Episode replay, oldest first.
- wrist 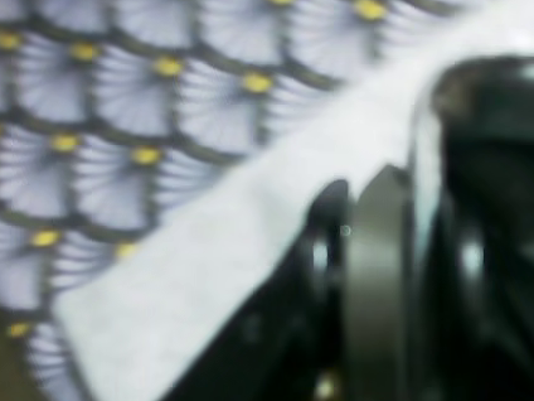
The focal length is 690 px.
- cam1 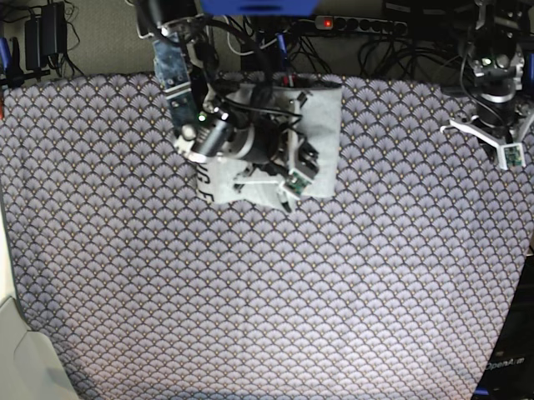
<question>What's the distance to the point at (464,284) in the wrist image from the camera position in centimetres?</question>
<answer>8.8 centimetres</answer>
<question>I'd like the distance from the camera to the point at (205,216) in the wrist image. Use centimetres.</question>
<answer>20.1 centimetres</answer>
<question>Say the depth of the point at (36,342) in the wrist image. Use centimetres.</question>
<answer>21.0 centimetres</answer>
